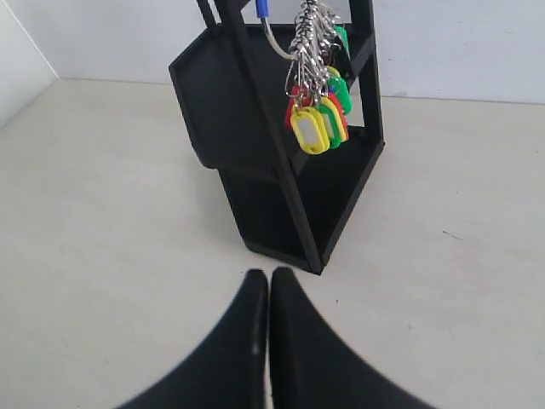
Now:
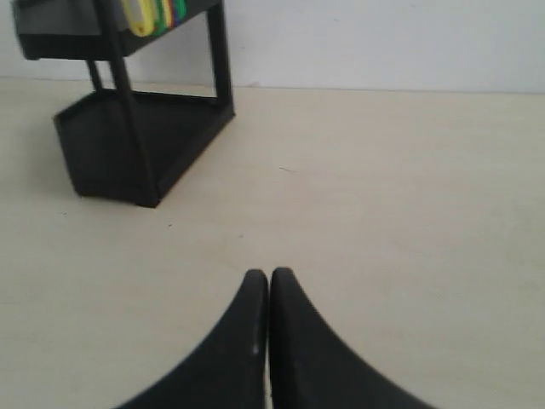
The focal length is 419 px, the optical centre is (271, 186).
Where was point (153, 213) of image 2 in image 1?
[318, 281]
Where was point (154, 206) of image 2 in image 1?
[319, 273]
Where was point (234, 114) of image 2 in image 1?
[384, 143]
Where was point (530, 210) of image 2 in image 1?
out of view
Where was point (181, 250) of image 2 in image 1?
[352, 337]
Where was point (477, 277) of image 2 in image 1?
out of view
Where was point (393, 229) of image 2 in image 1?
out of view
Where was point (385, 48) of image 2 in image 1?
out of view
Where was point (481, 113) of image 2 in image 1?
out of view
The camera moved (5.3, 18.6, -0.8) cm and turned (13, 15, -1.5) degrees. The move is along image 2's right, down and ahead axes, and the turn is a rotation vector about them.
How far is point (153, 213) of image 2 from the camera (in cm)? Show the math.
In image 1: (318, 281)
Lens distortion: small
Without the rotation = (318, 281) rotated by (-13, -15, 1.5) degrees = (202, 390)
Disparity in y = 390 - 213 = 177 px
Pixels from centre = 390 - 186 = 204 px
Depth = (focal length * move down - pixels from centre * move ahead) / disparity = (419 * 18.6 - 204 * (-0.8)) / 177 = (7793.4 - (-163.2)) / 177 = 7956.6 / 177 = 45.0 cm
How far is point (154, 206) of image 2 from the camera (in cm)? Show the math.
In image 1: (319, 273)
Lens distortion: small
Without the rotation = (319, 273) rotated by (-13, -15, 1.5) degrees = (204, 380)
Disparity in y = 380 - 206 = 174 px
Pixels from centre = 380 - 186 = 194 px
Depth = (focal length * move down - pixels from centre * move ahead) / disparity = (419 * 18.6 - 194 * (-0.8)) / 174 = (7793.4 - (-155.2)) / 174 = 7948.6 / 174 = 45.7 cm
